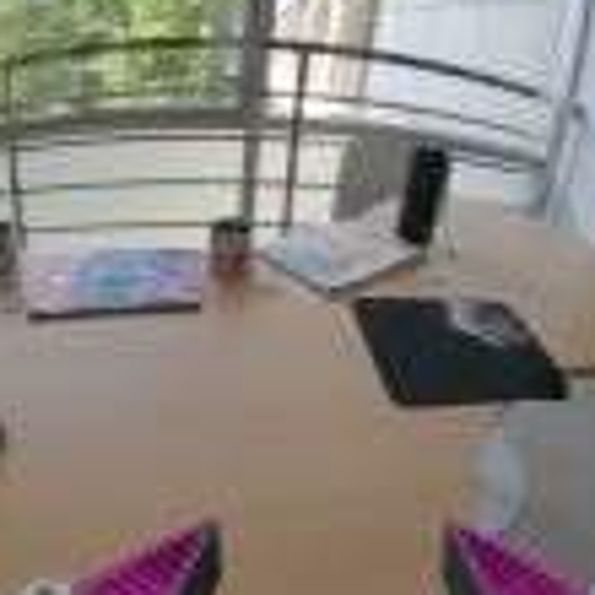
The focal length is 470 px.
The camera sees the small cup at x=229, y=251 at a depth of 0.751 metres.
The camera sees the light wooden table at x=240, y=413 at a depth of 0.518 metres.
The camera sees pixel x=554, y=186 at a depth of 2.181 metres.
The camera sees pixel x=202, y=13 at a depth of 1.687 metres.
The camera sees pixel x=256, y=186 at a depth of 2.101 metres.
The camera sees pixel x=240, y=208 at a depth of 2.153 metres.
